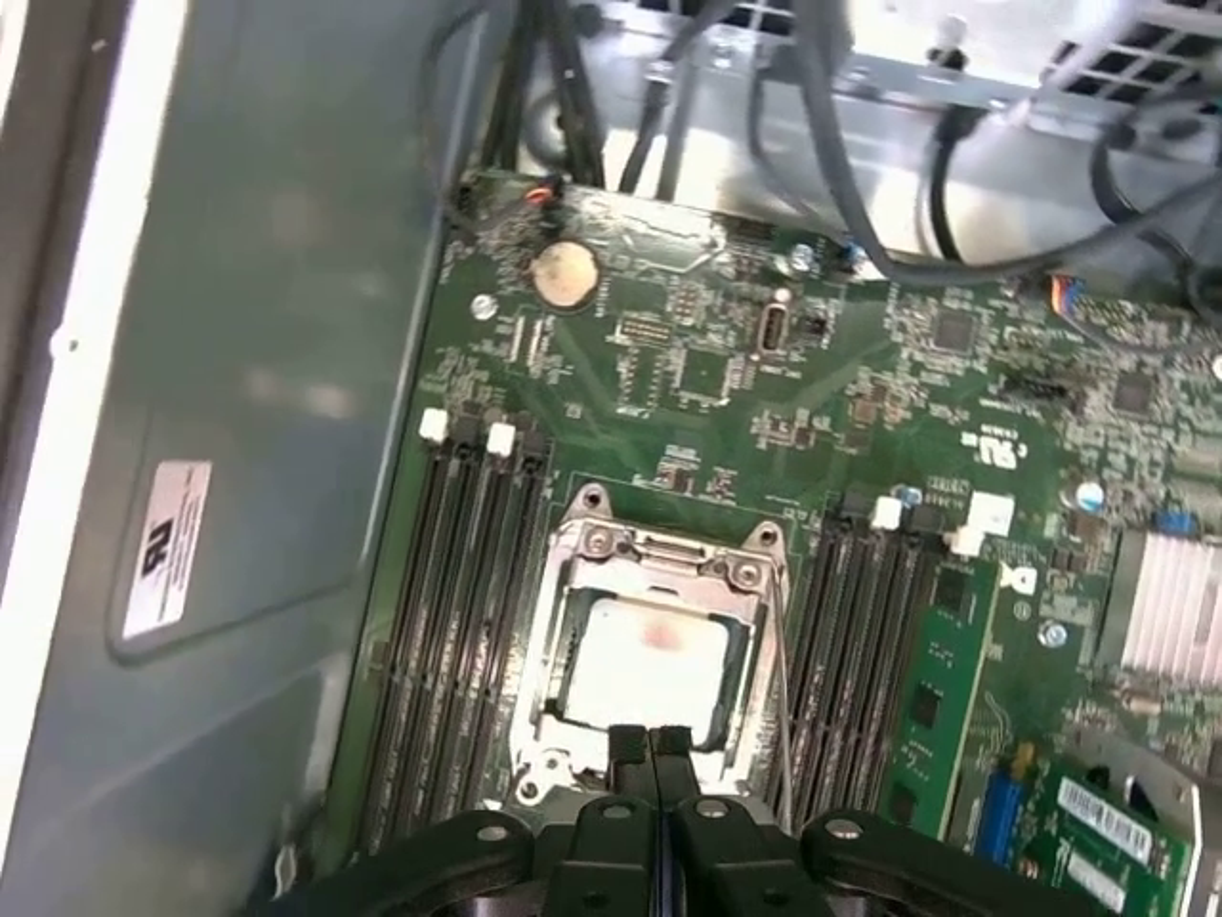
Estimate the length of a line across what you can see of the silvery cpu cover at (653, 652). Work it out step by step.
Actual size ≈ 8.0 cm
Opposite edges: (527, 640), (785, 665)
Size in pixels = √((785 - 527)² + (665 - 640)²) = 259 px
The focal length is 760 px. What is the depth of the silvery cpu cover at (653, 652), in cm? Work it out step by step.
Depth = focal length × actual size / size in pixels = 760 × 8.0 / 259 = 23.5 cm
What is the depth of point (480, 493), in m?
0.236
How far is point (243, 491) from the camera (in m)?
0.152
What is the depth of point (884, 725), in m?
0.231
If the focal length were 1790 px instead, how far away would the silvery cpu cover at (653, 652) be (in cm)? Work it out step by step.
Depth = focal length × actual size / size in pixels = 1790 × 8.0 / 259 = 55.3 cm
